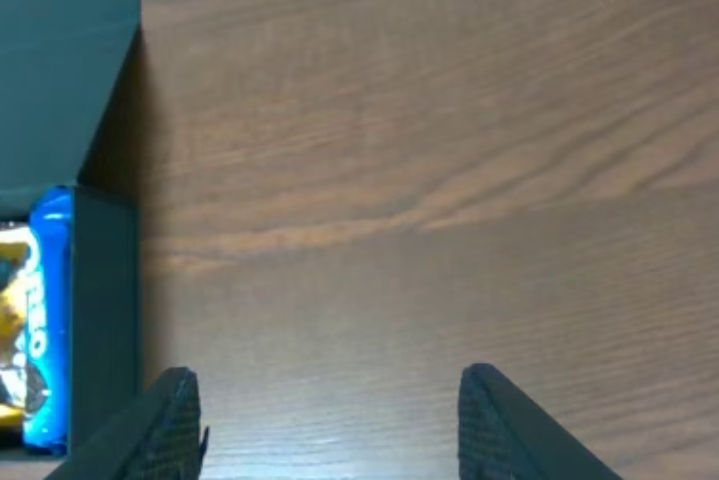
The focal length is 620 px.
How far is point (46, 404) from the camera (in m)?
0.408
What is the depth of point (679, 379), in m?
0.375
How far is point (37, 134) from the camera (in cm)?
47.5
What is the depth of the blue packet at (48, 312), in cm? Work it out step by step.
True size ≈ 17.4 cm
Endpoints: (46, 450), (51, 190)
Size in the image = √((51 − 46)² + (450 − 190)²) = 260 px
Depth = focal length × true size / size in the image = 620 × 17.4 / 260 = 41.5 cm
